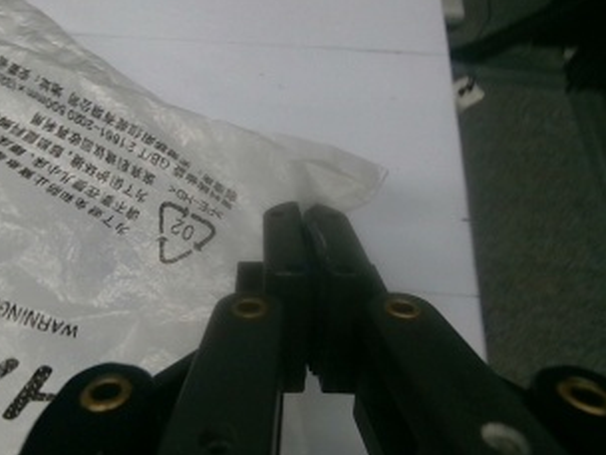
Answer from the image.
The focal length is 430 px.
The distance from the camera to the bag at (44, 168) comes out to five inches.
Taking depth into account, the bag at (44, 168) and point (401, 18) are six inches apart.
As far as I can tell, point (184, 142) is six inches from the camera.
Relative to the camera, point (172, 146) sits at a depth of six inches.
